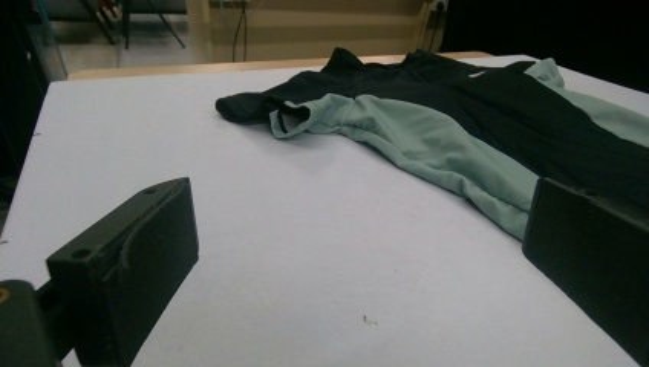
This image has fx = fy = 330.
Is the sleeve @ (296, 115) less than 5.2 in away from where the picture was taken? no
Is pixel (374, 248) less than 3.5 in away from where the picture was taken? no
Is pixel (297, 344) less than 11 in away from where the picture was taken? yes
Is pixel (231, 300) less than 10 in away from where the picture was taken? yes
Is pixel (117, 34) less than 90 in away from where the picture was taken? no
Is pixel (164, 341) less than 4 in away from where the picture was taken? no
